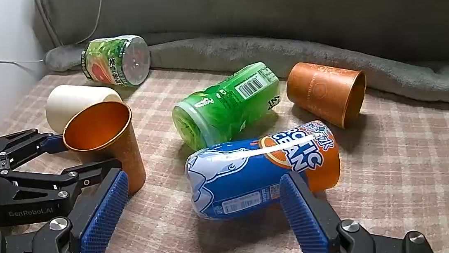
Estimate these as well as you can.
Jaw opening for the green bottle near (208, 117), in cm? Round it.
Approximately 6 cm
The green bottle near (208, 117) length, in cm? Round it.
Approximately 13 cm
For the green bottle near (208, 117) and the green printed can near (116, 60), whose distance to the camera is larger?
The green printed can
